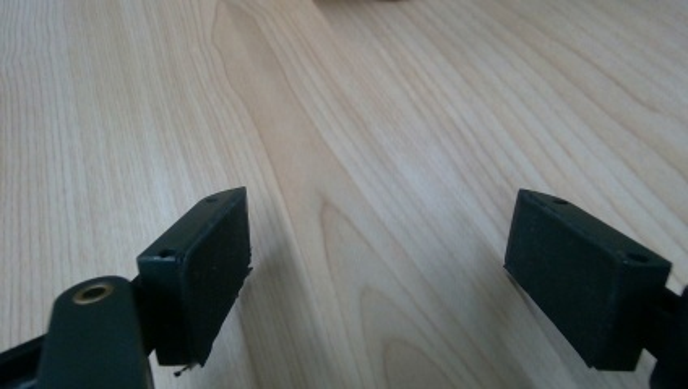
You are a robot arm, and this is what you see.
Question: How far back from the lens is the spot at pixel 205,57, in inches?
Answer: approx. 6.2 inches

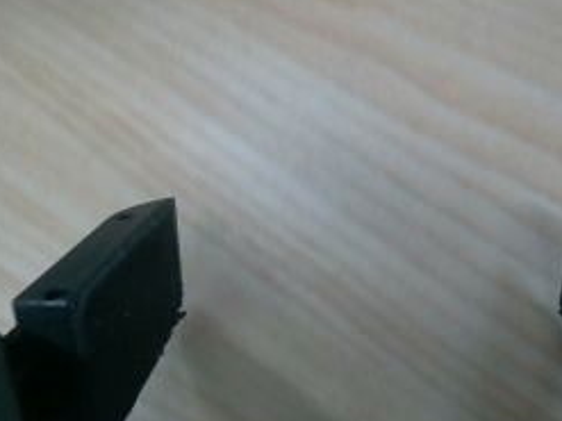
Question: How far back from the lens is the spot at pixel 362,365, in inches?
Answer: approx. 4.0 inches

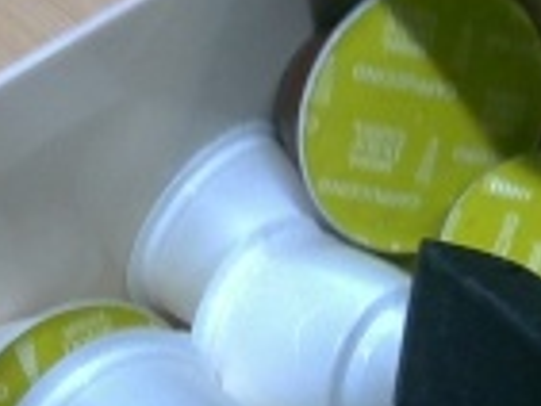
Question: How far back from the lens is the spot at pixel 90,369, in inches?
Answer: approx. 5.0 inches

